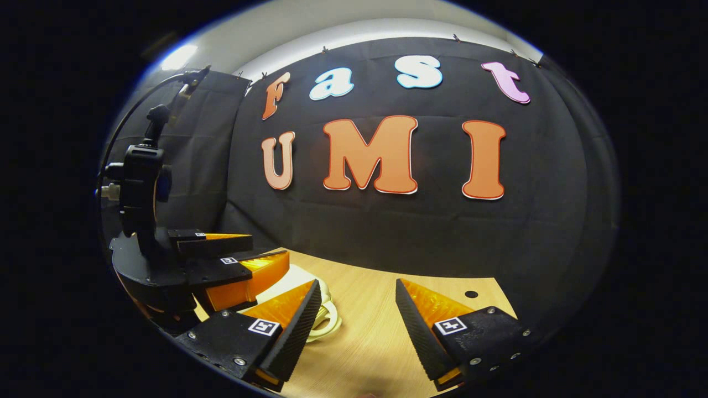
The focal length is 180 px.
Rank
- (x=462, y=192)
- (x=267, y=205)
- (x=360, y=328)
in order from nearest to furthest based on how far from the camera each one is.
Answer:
(x=360, y=328) → (x=462, y=192) → (x=267, y=205)

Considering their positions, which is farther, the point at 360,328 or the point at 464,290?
the point at 464,290

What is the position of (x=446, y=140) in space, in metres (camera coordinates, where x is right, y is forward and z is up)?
(0.318, 0.498, 0.287)

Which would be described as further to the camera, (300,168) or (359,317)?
(300,168)

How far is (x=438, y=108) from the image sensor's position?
1.553 ft

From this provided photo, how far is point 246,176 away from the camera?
785 mm

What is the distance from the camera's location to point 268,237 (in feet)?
2.90

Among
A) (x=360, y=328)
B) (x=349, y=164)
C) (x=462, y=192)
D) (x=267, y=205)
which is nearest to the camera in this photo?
(x=360, y=328)

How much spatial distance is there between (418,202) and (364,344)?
0.53m

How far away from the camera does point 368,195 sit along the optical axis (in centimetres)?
66.1

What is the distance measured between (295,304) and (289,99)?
0.97 metres

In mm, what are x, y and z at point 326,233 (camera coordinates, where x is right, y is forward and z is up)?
(-103, 780, -83)

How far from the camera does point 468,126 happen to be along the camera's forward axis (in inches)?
17.67

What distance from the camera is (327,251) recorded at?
0.81m

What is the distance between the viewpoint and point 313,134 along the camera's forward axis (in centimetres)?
69.1

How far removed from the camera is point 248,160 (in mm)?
769

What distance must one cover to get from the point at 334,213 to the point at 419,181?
0.36 m

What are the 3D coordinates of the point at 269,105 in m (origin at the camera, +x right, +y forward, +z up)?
(-0.420, 0.713, 0.654)

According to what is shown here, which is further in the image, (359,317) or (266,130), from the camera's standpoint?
(266,130)

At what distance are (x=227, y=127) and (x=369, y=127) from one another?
0.76m

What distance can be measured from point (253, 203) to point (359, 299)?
2.294ft

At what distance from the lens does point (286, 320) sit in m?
0.08

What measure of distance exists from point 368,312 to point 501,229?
0.56 m
